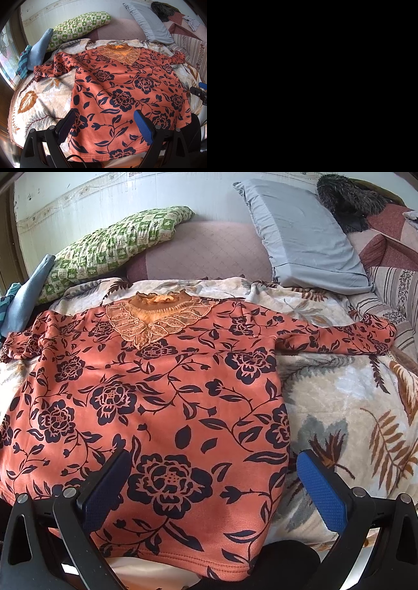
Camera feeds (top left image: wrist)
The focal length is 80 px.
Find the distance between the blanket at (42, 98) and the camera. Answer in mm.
I'd estimate 299mm.
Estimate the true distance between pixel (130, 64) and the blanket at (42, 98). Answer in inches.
That's roughly 18.9in.
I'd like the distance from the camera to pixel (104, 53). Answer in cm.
About 48.8cm from the camera.
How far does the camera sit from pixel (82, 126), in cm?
That's 21.0cm.
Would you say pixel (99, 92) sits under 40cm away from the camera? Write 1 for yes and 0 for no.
1
